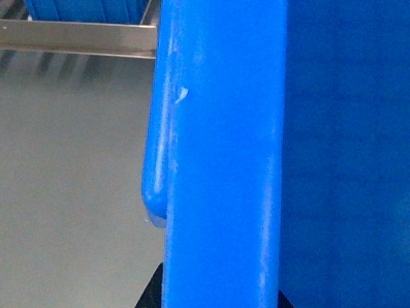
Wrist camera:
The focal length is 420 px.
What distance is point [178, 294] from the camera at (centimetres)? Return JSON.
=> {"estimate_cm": 6.0}
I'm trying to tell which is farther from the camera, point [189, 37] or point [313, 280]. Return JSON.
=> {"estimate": "point [313, 280]"}
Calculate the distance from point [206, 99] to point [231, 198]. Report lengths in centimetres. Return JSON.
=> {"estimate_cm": 1.6}
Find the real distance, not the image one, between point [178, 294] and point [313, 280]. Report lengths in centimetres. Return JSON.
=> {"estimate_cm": 16.2}
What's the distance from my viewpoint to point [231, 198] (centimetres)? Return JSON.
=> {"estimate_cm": 6.2}
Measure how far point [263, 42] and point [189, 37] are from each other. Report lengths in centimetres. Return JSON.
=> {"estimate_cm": 1.2}
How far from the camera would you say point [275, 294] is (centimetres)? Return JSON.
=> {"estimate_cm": 6.1}
